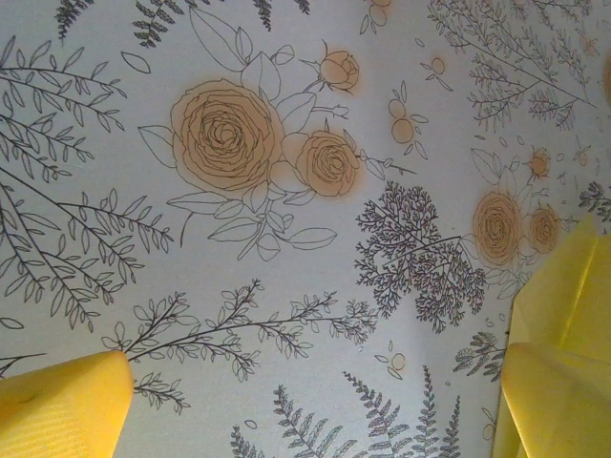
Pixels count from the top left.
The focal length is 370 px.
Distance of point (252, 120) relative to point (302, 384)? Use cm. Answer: around 10.0cm
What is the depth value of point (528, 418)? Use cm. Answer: around 8.3cm
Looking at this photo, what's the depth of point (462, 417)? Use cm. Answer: around 17.9cm
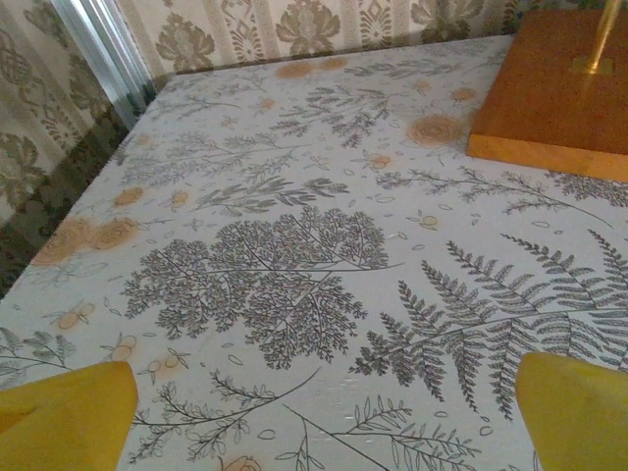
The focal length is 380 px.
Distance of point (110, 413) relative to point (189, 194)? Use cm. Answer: around 21.5cm
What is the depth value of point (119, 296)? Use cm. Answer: around 22.6cm
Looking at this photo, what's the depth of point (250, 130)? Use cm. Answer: around 32.8cm
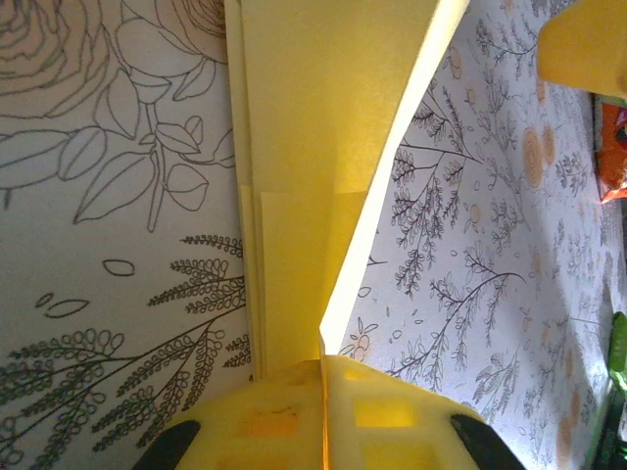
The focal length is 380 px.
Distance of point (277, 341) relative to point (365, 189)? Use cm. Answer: around 4.5cm
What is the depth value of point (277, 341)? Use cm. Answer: around 9.1cm
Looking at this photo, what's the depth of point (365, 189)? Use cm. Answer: around 10.3cm
